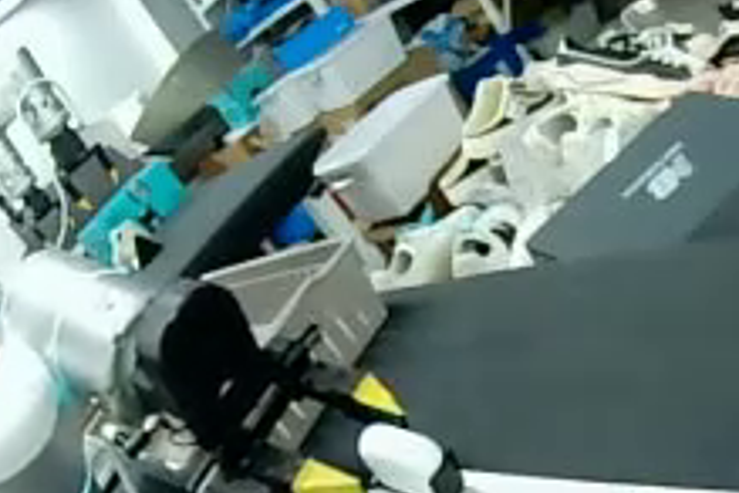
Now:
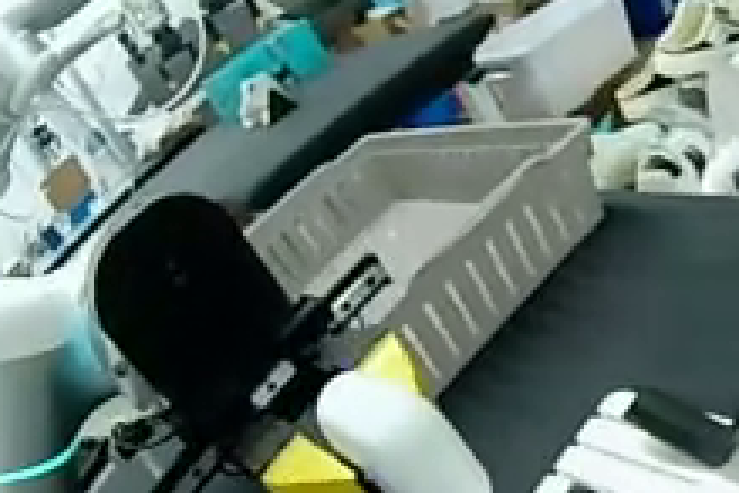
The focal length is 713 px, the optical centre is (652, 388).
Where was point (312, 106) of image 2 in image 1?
[176, 244]
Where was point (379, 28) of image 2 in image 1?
[237, 151]
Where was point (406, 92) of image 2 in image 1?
[262, 214]
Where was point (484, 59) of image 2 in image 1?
[323, 170]
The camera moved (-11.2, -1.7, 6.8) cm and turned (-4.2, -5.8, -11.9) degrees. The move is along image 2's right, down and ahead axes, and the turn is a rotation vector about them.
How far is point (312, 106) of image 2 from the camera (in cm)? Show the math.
In image 1: (176, 244)
Lens distortion: too large to triangulate
Estimated depth ≈ 139.1 cm
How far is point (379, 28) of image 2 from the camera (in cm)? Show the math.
In image 1: (237, 151)
Lens distortion: too large to triangulate
Estimated depth ≈ 299.4 cm
